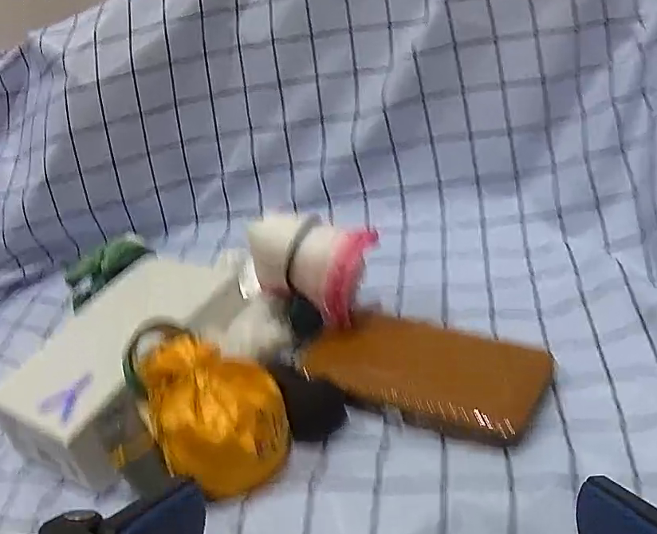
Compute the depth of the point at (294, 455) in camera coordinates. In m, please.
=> 0.333 meters.
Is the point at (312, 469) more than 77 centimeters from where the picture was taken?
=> Nope.
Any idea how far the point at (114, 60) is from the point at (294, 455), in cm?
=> 38.8 centimeters.
